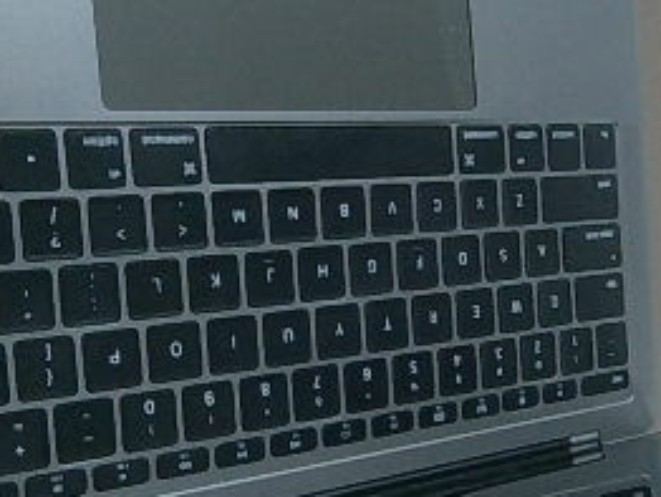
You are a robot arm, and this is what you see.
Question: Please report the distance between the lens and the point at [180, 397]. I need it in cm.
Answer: About 33.9 cm.

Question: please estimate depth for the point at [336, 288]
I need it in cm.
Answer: About 36.9 cm.

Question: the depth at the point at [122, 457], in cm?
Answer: About 32.9 cm.

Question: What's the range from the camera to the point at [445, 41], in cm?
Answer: About 39.7 cm.

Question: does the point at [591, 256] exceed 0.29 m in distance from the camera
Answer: Yes.

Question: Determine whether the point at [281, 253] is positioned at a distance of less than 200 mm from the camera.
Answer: No.

